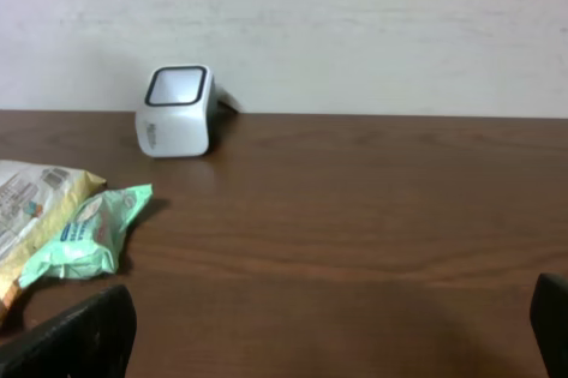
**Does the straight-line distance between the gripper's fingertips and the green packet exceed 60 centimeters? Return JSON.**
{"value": false}

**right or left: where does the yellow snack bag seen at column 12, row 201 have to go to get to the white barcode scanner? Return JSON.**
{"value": "right"}

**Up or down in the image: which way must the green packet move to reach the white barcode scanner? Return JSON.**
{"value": "up"}

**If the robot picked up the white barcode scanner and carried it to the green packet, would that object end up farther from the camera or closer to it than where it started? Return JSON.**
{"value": "closer"}

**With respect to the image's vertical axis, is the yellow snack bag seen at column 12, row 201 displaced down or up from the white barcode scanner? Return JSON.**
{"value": "down"}

